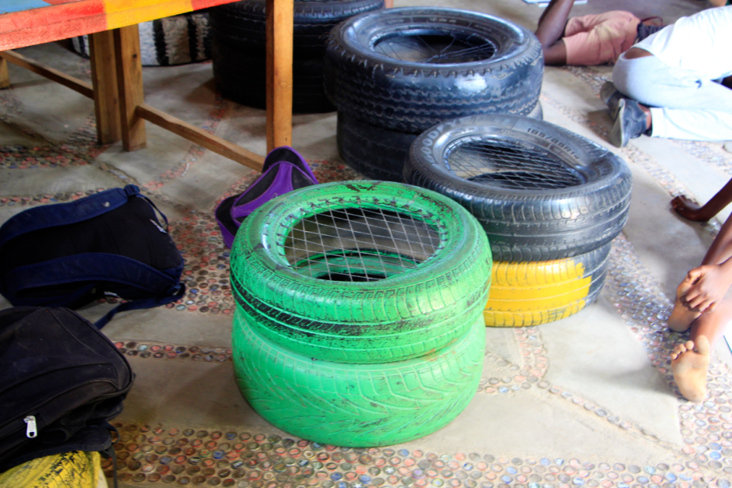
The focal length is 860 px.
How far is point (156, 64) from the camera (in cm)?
375.8
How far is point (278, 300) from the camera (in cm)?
176.5
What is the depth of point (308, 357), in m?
1.81
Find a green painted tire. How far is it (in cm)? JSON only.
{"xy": [362, 305], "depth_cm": 172.4}
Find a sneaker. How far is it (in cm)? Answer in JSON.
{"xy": [628, 122], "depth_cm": 323.1}
